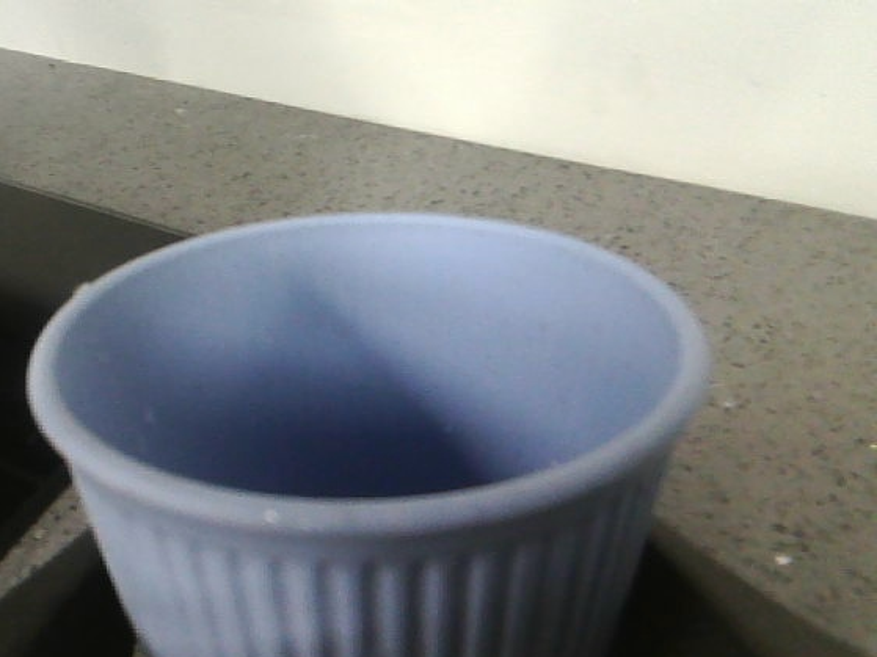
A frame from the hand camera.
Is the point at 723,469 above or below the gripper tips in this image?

Above

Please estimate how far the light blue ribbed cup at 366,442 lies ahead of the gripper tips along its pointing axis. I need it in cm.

1.7 cm

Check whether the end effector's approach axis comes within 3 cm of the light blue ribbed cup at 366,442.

Yes

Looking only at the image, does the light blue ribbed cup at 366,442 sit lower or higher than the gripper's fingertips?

Higher

